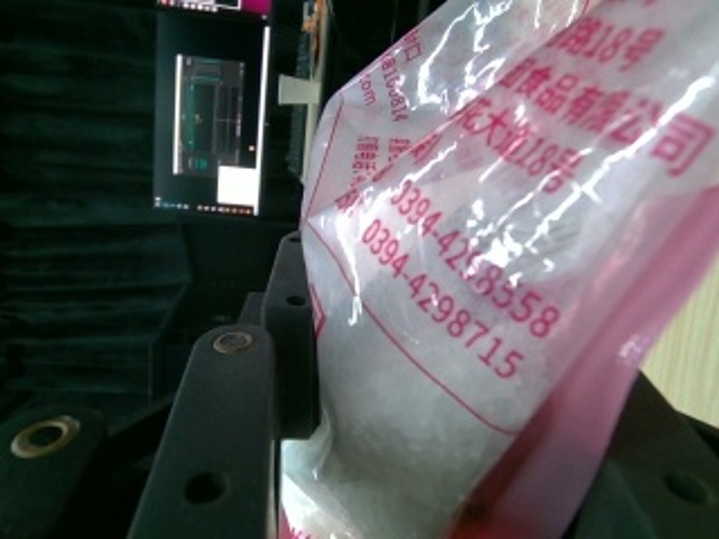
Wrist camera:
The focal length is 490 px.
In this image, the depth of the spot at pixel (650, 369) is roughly 0.291 m.
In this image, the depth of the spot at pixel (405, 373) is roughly 0.071 m.
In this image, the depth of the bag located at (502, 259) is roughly 0.065 m.
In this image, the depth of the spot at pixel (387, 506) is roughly 0.074 m.
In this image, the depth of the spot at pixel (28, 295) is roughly 2.283 m.
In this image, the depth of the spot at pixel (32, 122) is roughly 2.094 m.
